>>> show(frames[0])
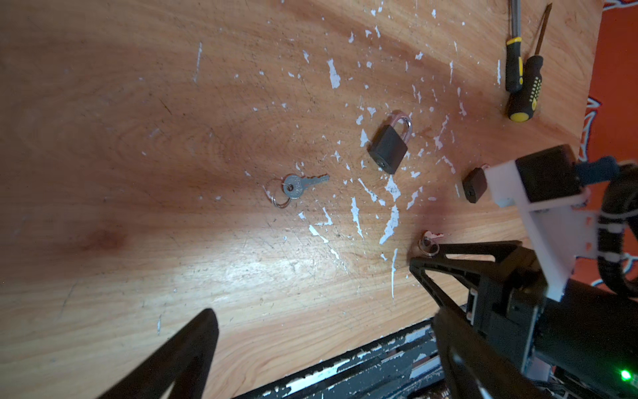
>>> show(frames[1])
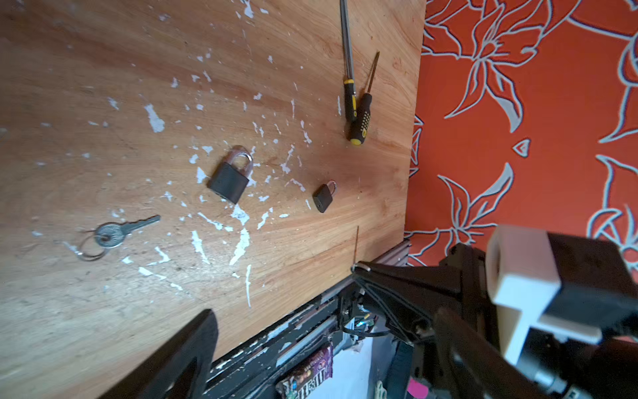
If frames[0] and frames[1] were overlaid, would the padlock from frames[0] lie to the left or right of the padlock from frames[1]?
right
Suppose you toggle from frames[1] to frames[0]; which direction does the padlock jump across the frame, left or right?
right
